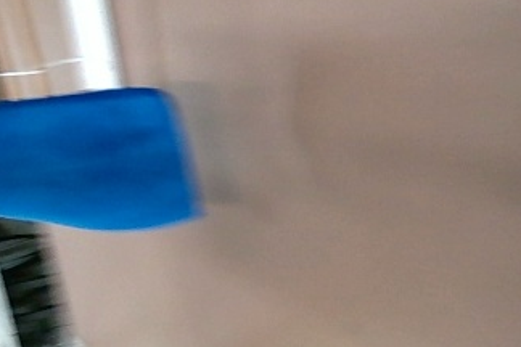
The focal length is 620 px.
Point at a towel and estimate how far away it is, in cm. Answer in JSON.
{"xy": [29, 171], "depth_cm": 58.3}
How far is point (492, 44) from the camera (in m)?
0.41
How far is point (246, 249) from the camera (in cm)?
73.0
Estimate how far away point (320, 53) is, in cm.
54.2
